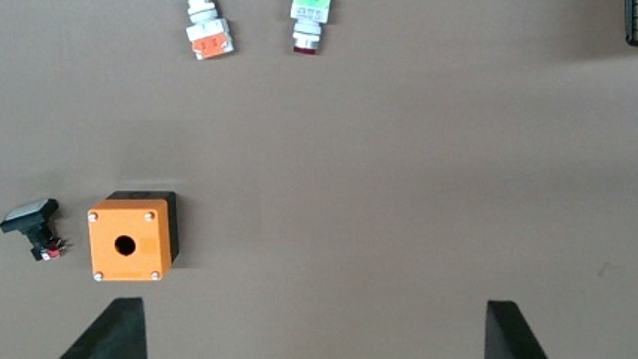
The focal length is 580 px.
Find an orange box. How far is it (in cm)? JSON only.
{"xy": [133, 227], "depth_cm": 58.4}
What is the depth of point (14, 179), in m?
0.636
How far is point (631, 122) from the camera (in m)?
0.628
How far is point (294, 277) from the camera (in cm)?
65.7
